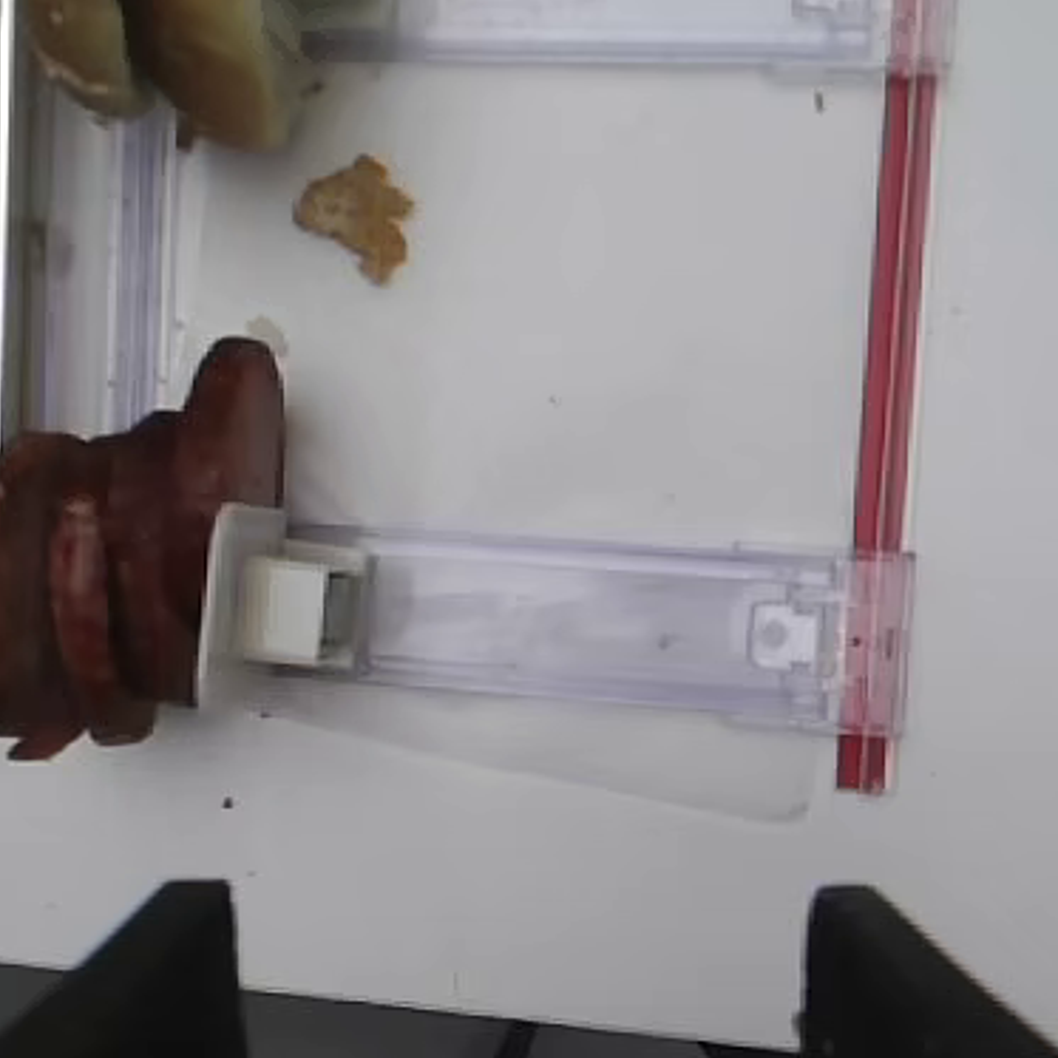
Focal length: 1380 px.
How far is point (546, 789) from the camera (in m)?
0.302
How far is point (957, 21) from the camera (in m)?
0.283
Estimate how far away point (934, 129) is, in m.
0.285
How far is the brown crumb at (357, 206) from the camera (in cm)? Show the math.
Actual size ≈ 2.3 cm
Opposite edges: (320, 179), (406, 244)
Size in the image = √((406 - 320)² + (244 - 179)²) = 108 px
Distance from the camera = focal length × actual size / size in the image = 1380 × 2.3 / 108 = 29.4 cm
